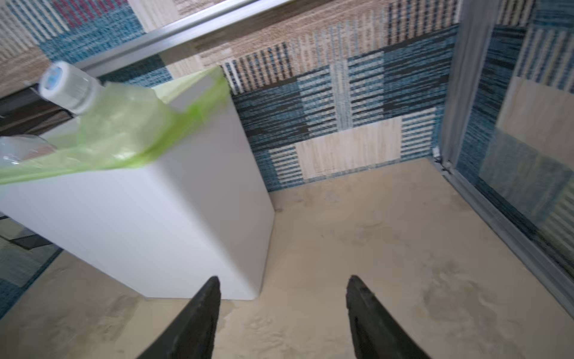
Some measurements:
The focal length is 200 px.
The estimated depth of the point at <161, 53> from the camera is 39.5 cm.
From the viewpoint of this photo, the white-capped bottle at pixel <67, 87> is 14.4 cm away.
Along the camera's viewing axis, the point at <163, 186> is 19.3 cm out.
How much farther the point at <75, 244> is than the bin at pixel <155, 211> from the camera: 7.7 cm.
